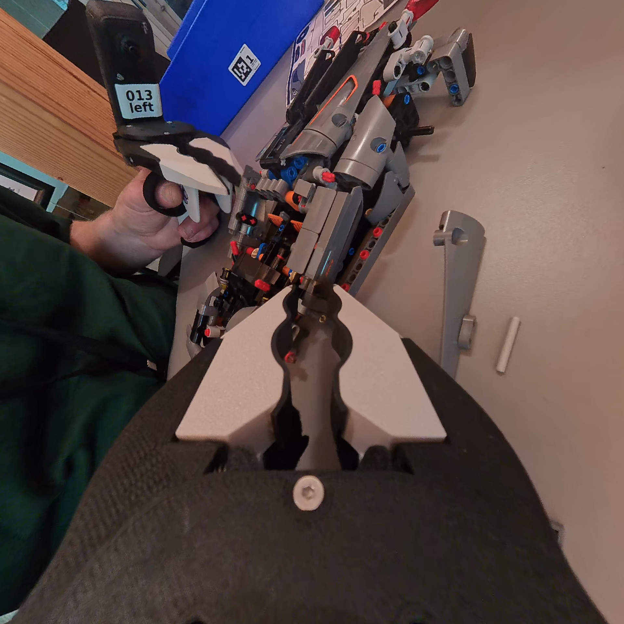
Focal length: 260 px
Query: What is the depth separation between the spot at [157, 150] and the spot at [273, 124], the farther of the two?
1) 0.22 m 2) 0.45 m 3) 0.11 m
Result: 3
Query: What distance is the spot at [520, 390] from the camera at?
1) 0.20 m 2) 0.40 m 3) 0.10 m
Result: 3
Query: which is nearer, the spot at [491, 435] or the spot at [223, 150]
1) the spot at [491, 435] 2) the spot at [223, 150]
Result: 1
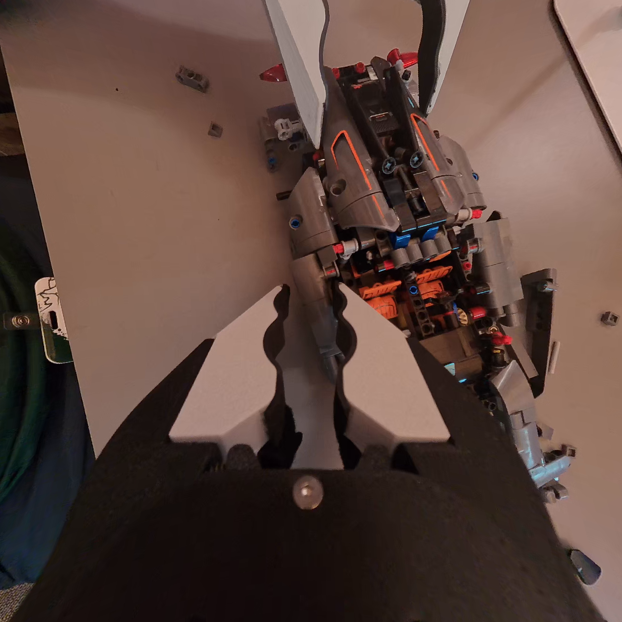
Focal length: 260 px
Query: What is the depth separation between the spot at [514, 316] and the spot at [581, 330], the farther of the two?
1) 0.04 m 2) 0.11 m 3) 0.07 m 4) 0.17 m
Result: 1
Query: What distance is the spot at [256, 408] from the camera at?
1) 0.07 m 2) 0.04 m 3) 0.12 m 4) 0.02 m
Result: 1
Query: which is nearer, the spot at [453, 19] or the spot at [549, 251]
1) the spot at [549, 251] 2) the spot at [453, 19]
Result: 2
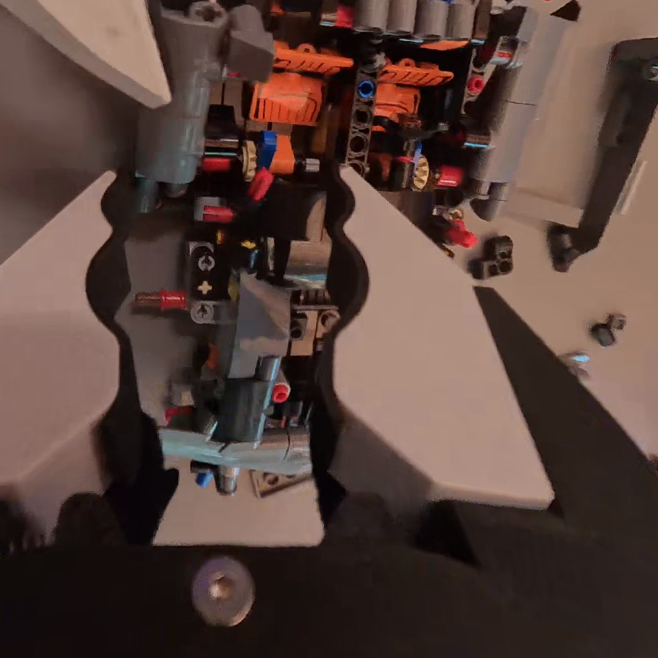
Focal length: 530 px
Query: What is the depth separation between the spot at [484, 291] and the spot at [632, 90], the farther of the two?
1) 0.12 m 2) 0.26 m 3) 0.06 m 4) 0.57 m
Result: 1
Query: What distance is the spot at [614, 366] from the camera at?
1) 0.41 m 2) 0.29 m 3) 0.58 m
Result: 2
Query: which is nearer, the spot at [636, 407] or the spot at [297, 158]
1) the spot at [297, 158] 2) the spot at [636, 407]
Result: 1
